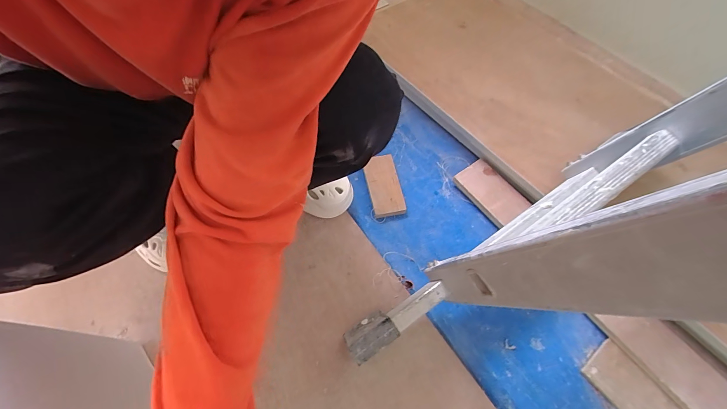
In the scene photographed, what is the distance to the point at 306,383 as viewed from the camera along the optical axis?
0.474m

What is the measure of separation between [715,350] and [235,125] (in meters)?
0.737

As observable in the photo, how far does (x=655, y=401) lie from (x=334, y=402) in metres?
0.495

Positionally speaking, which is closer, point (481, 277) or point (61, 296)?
point (481, 277)

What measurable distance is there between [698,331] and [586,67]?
64.6 cm

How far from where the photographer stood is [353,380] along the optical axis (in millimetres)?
475

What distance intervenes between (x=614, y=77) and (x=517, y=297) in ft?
2.676

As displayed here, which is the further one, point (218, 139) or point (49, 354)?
point (49, 354)

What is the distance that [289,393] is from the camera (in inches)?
18.54

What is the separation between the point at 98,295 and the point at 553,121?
92.7 cm

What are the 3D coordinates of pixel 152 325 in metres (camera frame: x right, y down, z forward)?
(-0.340, 0.195, 0.509)

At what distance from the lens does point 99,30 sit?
198 millimetres

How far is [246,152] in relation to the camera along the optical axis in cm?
23.0

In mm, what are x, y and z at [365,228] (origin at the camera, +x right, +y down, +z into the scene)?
(5, 47, 629)

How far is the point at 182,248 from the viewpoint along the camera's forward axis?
25.6cm

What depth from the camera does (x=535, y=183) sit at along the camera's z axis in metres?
0.597

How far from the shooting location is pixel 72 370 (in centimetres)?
32.3

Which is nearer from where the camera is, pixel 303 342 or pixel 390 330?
pixel 390 330

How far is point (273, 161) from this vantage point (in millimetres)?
242

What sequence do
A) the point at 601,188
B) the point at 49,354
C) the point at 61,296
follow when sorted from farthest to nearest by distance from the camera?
the point at 61,296 > the point at 601,188 > the point at 49,354

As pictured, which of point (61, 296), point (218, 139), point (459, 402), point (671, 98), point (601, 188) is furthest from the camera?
point (671, 98)

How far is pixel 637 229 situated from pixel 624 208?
0.015m

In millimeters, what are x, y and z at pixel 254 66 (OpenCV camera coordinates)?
(-73, -92, 211)
